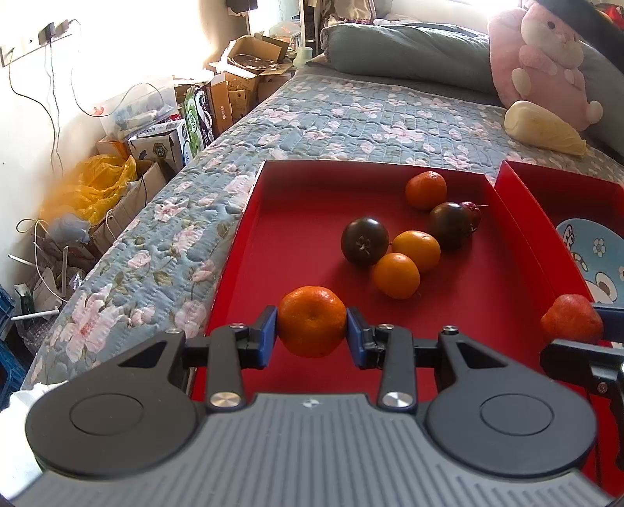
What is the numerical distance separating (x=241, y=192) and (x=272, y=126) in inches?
6.92

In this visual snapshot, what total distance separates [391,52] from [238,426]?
0.780 metres

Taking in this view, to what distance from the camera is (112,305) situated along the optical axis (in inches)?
7.58

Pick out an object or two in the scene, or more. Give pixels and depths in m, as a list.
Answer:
- red tray [272, 233]: 0.246 m
- tangerine [312, 321]: 0.136 m

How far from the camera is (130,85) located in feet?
2.688

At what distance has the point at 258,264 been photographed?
0.222m

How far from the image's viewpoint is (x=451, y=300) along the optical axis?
7.80 inches

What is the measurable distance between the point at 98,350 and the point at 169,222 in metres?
0.148

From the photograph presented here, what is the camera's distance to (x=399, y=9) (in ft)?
5.333

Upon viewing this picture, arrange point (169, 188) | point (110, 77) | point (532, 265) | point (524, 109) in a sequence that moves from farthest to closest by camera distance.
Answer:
point (110, 77) > point (524, 109) > point (169, 188) > point (532, 265)

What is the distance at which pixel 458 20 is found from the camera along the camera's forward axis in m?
1.508

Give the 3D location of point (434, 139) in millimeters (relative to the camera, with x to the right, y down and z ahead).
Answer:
(184, -160, 392)

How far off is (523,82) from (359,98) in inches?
14.93

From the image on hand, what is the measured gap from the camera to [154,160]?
91.2 centimetres

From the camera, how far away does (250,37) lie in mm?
1642

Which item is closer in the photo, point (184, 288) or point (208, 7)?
point (184, 288)

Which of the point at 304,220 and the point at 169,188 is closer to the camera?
the point at 304,220

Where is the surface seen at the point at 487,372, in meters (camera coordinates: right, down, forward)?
(0.046, 0.033, 0.061)
